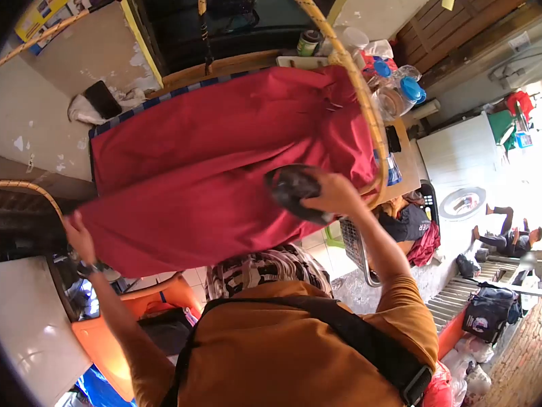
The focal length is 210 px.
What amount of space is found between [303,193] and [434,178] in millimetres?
1679

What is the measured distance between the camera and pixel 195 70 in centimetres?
59.1

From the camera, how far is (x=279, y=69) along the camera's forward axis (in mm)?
599

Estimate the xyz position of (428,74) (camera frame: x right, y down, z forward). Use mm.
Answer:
(1127, -935, 974)

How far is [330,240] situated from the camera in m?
1.331

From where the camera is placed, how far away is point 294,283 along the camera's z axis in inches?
13.85

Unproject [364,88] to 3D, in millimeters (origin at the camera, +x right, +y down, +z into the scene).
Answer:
(180, -224, 334)

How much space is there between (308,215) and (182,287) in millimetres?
676

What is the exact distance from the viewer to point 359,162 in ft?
1.890

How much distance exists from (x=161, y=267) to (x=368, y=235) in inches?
22.94

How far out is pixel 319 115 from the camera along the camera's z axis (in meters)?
0.589

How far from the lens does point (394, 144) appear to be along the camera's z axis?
660 mm

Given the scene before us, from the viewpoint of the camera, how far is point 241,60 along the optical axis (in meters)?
0.583

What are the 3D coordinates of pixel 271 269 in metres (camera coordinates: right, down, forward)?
(-0.001, 0.132, 0.409)

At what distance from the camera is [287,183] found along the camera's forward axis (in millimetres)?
394

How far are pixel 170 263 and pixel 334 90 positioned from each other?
75.6 centimetres
